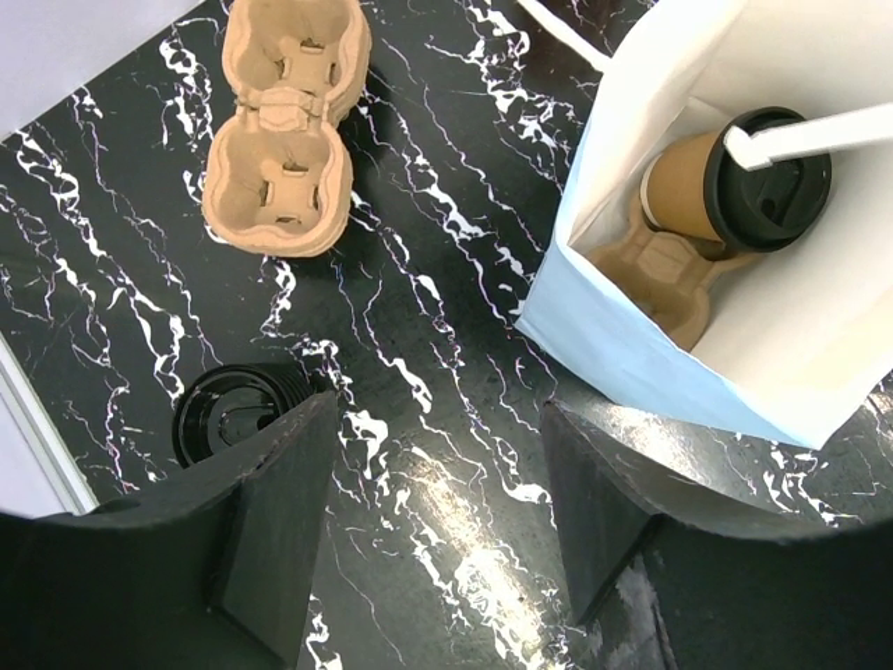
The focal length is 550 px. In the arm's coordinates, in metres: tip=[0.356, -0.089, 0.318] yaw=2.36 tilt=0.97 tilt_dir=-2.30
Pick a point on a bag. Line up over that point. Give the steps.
Bag: pixel (796, 348)
Where the gripper would land: (471, 402)
Gap right in the image ≈ 0.155 m
Gap up in the image ≈ 0.028 m
Image right, in the arm's axes = (cos(yaw), sin(yaw)) = (cos(2.36), sin(2.36)) = (-0.710, 0.704)
Image up, in the arm's axes = (-sin(yaw), cos(yaw)) = (-0.704, -0.710)
Move = gap right × image right + gap up × image up = 0.155 × (-0.710, 0.704) + 0.028 × (-0.704, -0.710) = (-0.130, 0.089) m
Target = tip + move = (0.356, -0.089) + (-0.130, 0.089) = (0.226, 0.000) m
Length of the move = √((-0.130)² + 0.089²) = 0.158 m
Already lined up (within 0.02 m)? 0.158 ≥ 0.02, so no
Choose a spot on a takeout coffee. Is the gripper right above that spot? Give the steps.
Takeout coffee: pixel (699, 194)
Where the gripper would land: (471, 402)
Gap right in the image ≈ 0.147 m
Gap up in the image ≈ 0.133 m
Image right, in the arm's axes = (cos(yaw), sin(yaw)) = (cos(2.36), sin(2.36)) = (-0.710, 0.704)
Image up, in the arm's axes = (-sin(yaw), cos(yaw)) = (-0.704, -0.710)
Move = gap right × image right + gap up × image up = 0.147 × (-0.710, 0.704) + 0.133 × (-0.704, -0.710) = (-0.198, 0.009) m
Target = tip + move = (0.356, -0.089) + (-0.198, 0.009) = (0.158, -0.080) m
Length of the move = √((-0.198)² + 0.009²) = 0.198 m
Lined up (within 0.02 m)? 0.198 ≥ 0.02, so no
